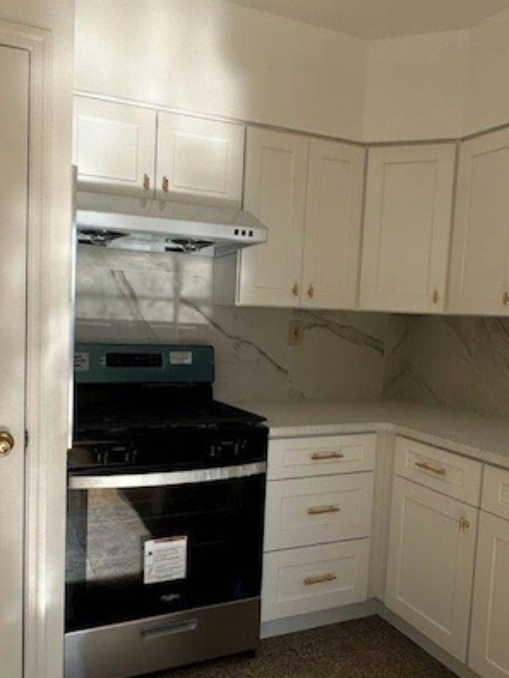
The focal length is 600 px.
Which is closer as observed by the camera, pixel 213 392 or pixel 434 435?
pixel 434 435

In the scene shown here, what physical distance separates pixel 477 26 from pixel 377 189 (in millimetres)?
739

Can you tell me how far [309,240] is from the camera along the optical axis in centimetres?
265

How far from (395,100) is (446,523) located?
1.81 m

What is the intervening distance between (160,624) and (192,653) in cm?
19

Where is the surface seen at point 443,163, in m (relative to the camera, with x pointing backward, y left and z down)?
(-2.64, -0.81, -0.75)

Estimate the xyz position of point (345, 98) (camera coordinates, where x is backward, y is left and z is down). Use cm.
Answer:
(-269, -39, -106)

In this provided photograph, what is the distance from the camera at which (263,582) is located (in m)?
2.31

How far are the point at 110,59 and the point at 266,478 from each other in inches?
66.0

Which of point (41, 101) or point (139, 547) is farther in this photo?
point (139, 547)

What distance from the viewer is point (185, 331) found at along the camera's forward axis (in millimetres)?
2734

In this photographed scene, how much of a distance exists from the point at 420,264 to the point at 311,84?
0.91 metres

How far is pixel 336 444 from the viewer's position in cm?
245

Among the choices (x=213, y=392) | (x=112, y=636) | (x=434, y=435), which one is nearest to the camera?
(x=112, y=636)

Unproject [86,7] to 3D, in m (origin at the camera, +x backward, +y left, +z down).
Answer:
(-2.18, 0.61, -1.20)

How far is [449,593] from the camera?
224cm

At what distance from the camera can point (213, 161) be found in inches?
95.8

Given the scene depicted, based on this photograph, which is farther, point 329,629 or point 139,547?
point 329,629

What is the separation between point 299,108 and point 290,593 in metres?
2.01

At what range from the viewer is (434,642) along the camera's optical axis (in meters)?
2.33

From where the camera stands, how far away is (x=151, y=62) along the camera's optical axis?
2307 millimetres

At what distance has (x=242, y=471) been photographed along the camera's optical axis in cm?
217

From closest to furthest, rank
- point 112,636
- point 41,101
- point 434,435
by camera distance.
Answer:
point 41,101
point 112,636
point 434,435
